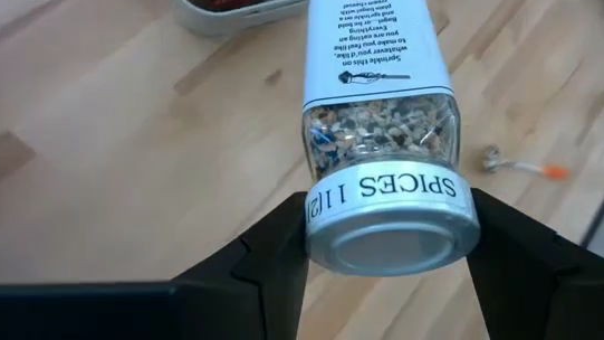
Q1. Need to know the nearer one: the silver lid at 324,222 or the spice jar at 374,60.
A1. The silver lid.

Q2. Judging by the image, how wide do you think the silver lid at 324,222 is? A rough figure will do.
A2. Approx. 0.04 meters.

